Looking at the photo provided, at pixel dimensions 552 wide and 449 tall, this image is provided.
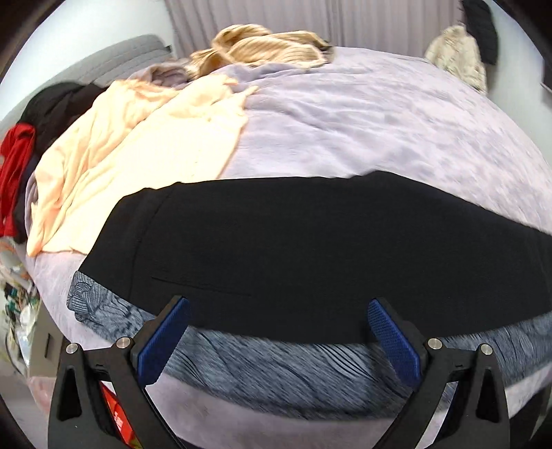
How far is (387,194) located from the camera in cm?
17.6

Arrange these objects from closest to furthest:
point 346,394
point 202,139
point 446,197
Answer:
point 346,394 → point 446,197 → point 202,139

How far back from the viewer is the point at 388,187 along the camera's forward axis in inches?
7.12

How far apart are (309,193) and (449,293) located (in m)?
0.149

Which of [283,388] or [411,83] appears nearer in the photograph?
[283,388]

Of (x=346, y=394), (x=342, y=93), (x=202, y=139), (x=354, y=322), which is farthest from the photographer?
(x=342, y=93)

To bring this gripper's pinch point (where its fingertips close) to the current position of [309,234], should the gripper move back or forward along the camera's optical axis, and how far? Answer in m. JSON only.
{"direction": "forward", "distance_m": 0.034}

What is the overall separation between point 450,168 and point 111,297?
425mm

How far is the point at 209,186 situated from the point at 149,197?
0.079 meters

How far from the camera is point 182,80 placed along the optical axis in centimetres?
51.2

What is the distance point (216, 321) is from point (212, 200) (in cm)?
11.4

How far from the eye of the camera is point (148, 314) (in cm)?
13.8

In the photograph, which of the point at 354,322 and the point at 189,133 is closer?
the point at 354,322

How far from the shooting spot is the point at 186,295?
0.146 m

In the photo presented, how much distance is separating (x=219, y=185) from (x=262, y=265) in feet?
0.337

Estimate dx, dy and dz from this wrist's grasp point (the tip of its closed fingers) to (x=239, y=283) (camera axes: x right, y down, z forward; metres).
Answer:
(-0.027, 0.000, 0.018)

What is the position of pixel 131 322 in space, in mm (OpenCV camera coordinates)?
(-119, 71, 132)

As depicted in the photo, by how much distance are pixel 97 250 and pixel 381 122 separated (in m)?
0.460

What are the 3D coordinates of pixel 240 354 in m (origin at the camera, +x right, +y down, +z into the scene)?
(-0.023, 0.075, 0.117)

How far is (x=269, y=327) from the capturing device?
12.8 centimetres

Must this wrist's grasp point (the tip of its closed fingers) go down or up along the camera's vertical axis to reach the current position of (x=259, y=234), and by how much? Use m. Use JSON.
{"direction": "up", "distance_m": 0.035}

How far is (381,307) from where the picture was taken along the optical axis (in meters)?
0.091

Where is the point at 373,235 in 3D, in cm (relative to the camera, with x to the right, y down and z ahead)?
(7.6, 0.0, 15.6)

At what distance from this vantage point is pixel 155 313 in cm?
13.8

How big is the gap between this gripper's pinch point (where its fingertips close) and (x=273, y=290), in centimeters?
1.3

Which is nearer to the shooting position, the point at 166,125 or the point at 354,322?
the point at 354,322

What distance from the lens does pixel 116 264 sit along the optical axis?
167 millimetres
